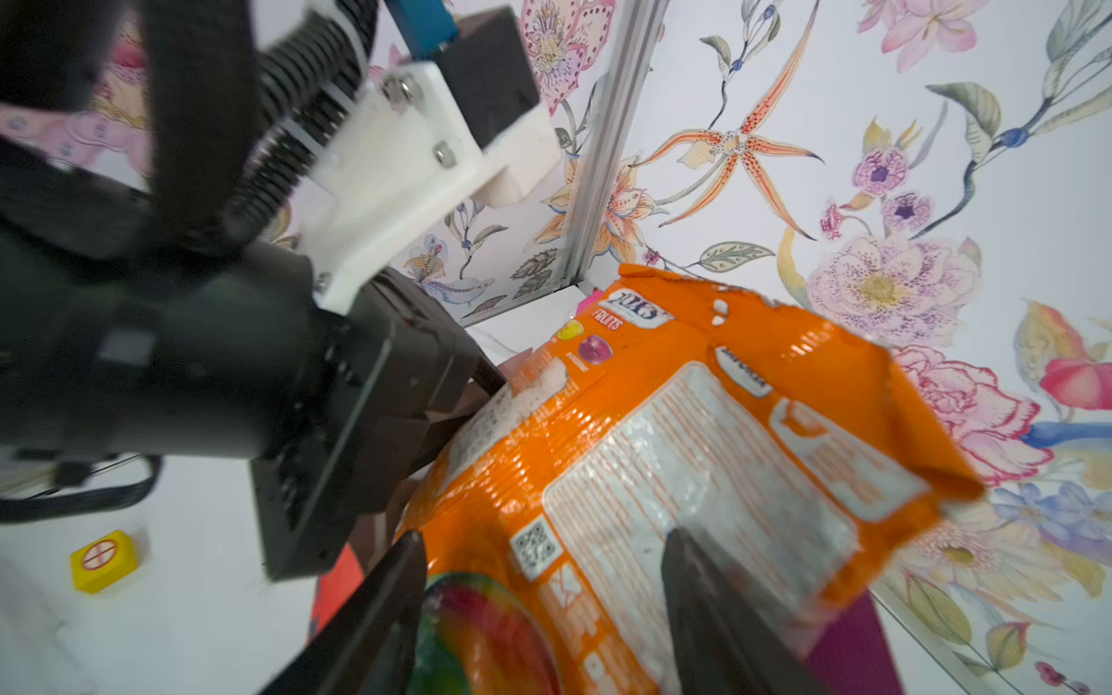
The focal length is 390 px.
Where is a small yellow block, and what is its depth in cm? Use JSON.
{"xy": [106, 560], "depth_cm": 30.5}
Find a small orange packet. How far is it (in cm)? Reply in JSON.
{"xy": [701, 409], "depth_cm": 11.1}
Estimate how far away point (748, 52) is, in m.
0.390
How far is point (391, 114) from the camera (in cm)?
11.4
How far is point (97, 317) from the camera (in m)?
0.068
